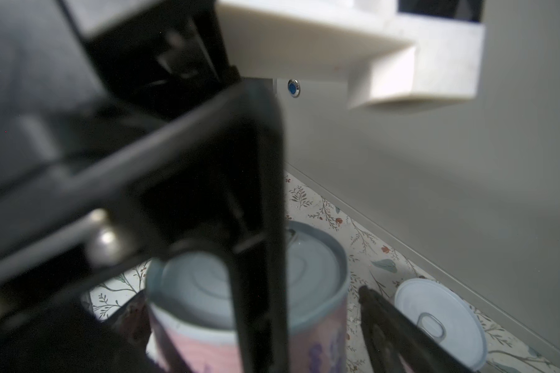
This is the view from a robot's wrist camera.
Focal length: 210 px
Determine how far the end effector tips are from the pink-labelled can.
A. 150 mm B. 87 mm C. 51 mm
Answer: C. 51 mm
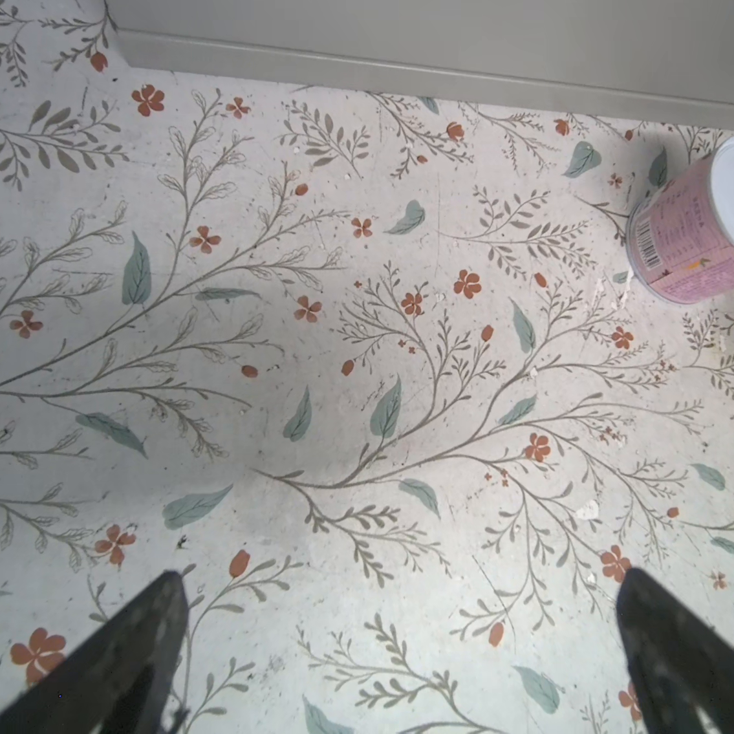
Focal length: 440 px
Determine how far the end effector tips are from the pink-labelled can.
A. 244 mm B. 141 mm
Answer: A. 244 mm
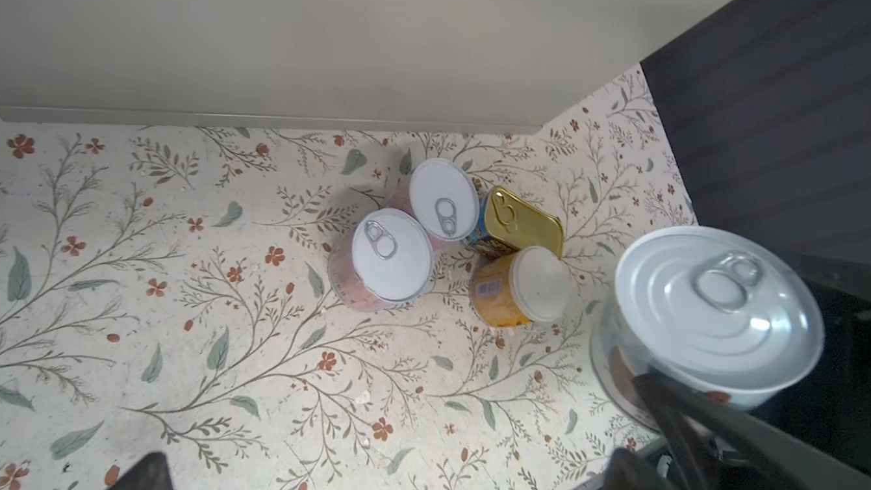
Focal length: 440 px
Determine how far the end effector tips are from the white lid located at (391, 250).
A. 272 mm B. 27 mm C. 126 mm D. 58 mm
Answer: A. 272 mm
